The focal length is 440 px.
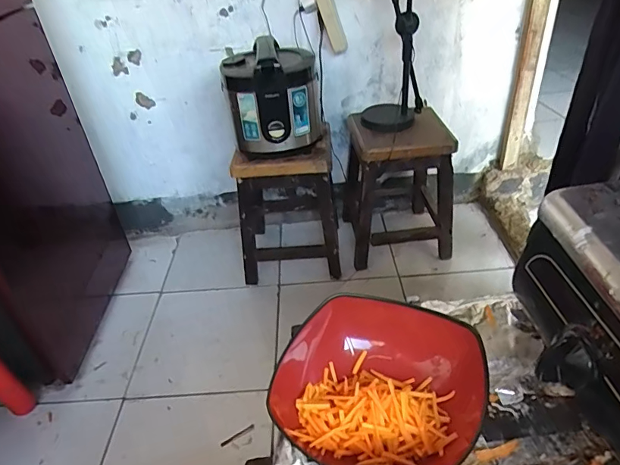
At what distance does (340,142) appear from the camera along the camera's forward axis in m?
1.652

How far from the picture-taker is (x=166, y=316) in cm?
146.3

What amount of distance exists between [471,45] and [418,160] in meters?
0.469

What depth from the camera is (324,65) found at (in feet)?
4.602

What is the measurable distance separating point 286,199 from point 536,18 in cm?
103.5

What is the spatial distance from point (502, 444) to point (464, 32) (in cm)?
136.9

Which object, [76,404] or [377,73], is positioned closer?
[76,404]

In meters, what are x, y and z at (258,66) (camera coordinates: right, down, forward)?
(-0.128, -0.410, 1.088)

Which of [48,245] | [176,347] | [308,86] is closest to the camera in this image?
[308,86]

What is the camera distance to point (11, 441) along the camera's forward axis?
3.657ft

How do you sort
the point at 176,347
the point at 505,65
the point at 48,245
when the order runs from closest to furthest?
1. the point at 176,347
2. the point at 505,65
3. the point at 48,245

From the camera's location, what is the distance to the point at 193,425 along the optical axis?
3.657 ft

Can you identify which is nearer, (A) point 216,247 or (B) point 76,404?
(B) point 76,404

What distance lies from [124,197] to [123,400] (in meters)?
0.871

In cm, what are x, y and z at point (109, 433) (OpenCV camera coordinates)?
(-51.0, 51.2, 112.3)

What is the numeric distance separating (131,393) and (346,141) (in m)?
1.088

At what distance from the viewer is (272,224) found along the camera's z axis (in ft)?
5.987

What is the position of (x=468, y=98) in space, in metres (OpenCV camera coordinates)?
(0.558, -0.472, 1.557)

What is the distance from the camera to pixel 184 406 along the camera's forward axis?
1164 millimetres

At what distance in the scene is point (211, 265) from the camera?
1637mm

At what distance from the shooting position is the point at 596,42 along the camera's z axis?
3.622 feet

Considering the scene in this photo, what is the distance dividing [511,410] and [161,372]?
1.066m
